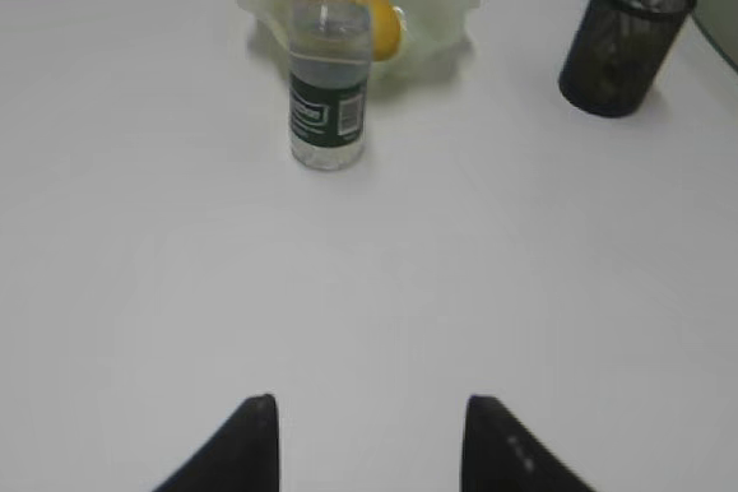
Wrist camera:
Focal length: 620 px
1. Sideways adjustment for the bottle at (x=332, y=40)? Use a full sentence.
To be in line with the bottle at (x=332, y=40), the fingertips should slide 2.0 cm left.
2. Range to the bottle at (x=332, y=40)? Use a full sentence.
The bottle at (x=332, y=40) sits 41.2 cm from the camera.
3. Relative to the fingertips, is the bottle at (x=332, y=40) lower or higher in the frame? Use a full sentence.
In the frame, the bottle at (x=332, y=40) appears higher than the fingertips.
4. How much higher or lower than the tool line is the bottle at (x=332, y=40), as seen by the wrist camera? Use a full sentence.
The TCP, moving up or down in the tool frame to center on the bottle at (x=332, y=40), needs to go 6.7 cm up.
